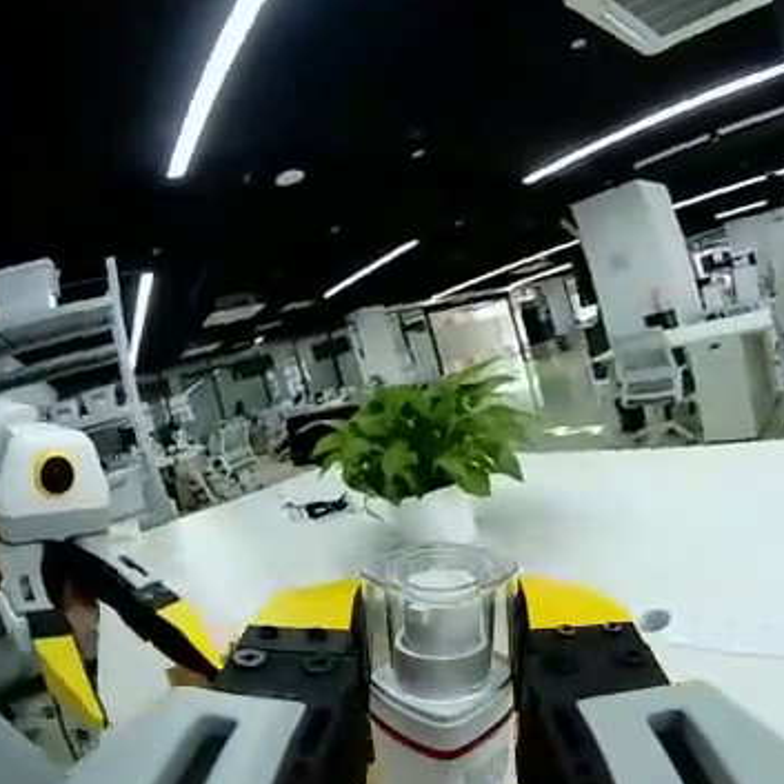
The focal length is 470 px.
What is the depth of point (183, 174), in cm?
229.5
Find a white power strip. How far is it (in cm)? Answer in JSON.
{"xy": [740, 634], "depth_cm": 35.1}
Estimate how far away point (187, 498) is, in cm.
508.3
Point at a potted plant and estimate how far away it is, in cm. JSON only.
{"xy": [420, 454], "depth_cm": 75.8}
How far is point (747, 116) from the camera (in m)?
3.59
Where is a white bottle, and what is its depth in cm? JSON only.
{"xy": [438, 751], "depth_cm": 7.8}
